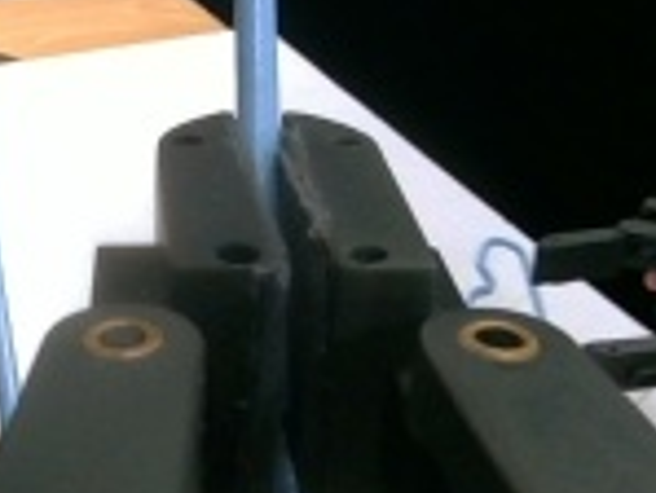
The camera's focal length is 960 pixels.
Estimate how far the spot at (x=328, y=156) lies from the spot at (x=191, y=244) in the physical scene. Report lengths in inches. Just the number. 1.0
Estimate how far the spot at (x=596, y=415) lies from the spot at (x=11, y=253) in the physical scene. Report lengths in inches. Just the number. 15.8
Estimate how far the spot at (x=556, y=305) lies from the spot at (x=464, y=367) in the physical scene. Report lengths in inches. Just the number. 22.9
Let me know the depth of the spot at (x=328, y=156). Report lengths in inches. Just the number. 4.4
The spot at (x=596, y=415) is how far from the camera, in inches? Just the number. 2.9
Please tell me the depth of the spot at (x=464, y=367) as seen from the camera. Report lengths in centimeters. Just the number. 7.8
